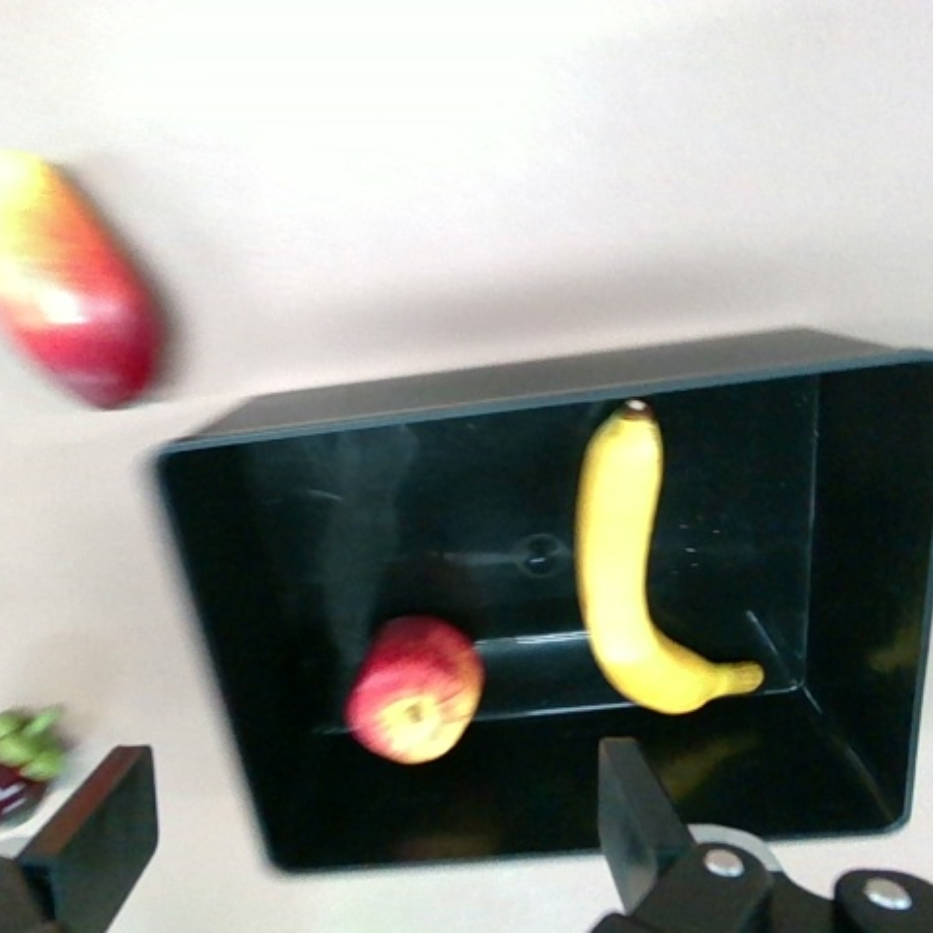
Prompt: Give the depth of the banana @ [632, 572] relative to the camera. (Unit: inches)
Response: 15.5 inches or so.

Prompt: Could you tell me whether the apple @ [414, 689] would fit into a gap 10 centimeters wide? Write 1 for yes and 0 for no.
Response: 1

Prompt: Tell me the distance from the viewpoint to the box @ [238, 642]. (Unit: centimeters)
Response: 38.1 centimeters, roughly.

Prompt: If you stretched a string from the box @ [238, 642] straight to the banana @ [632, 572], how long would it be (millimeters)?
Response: That's roughly 206 millimeters.

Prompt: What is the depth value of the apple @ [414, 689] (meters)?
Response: Depth: 0.394 meters.

